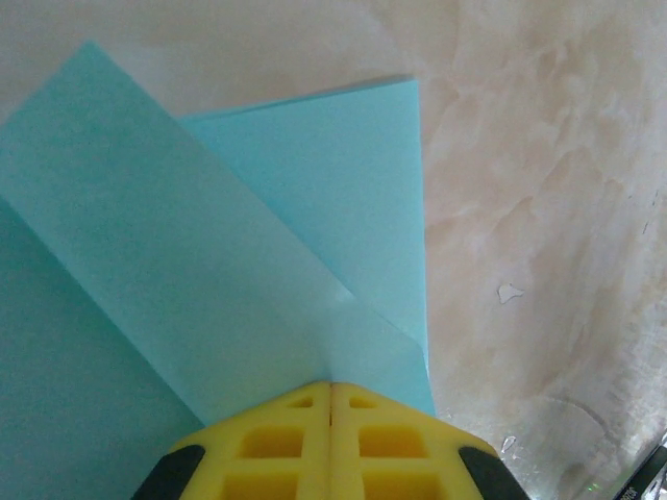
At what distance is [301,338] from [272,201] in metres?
0.029

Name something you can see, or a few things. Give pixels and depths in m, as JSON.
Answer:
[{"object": "worktop", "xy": [542, 208], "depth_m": 0.130}]

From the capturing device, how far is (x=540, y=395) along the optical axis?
17.0cm

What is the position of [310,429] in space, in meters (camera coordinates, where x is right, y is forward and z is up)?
(-0.003, 0.070, -0.030)

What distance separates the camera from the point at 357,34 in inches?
2.94

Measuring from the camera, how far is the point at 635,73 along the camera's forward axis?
0.473 feet

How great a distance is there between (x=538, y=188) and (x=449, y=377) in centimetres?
6.4

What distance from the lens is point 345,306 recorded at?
0.089m

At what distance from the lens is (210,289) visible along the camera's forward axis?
0.070 metres

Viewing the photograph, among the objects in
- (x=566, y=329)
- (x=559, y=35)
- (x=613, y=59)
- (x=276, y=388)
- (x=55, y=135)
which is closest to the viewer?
(x=55, y=135)

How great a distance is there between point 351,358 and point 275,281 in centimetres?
3.0

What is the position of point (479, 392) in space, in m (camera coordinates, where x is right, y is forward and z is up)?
(0.052, 0.138, -0.047)

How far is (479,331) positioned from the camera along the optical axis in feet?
0.419

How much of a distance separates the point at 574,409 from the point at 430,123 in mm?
183

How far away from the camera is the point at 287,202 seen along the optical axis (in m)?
0.074

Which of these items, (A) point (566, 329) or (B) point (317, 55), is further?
(A) point (566, 329)

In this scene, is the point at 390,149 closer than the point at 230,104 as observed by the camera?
No

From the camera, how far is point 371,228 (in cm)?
8.8
